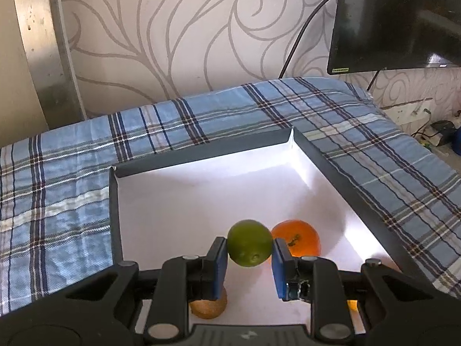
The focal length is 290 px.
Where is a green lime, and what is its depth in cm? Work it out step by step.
Pixel: (250, 242)
Edge pixels: (250, 219), (250, 267)
Apparent size = 267 - 219 = 48 px
Physical size: about 2.5 cm
Distance from the camera = focal length * physical size / apparent size = 290 * 2.5 / 48 = 15.1 cm
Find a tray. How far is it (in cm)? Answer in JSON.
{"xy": [212, 201], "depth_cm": 24.6}
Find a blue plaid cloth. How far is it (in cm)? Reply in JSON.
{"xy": [36, 205], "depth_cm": 23.4}
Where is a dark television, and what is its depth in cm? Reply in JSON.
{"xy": [418, 2], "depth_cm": 48.4}
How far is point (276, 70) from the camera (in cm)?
55.8
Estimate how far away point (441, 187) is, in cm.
27.4
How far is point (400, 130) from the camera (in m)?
0.35
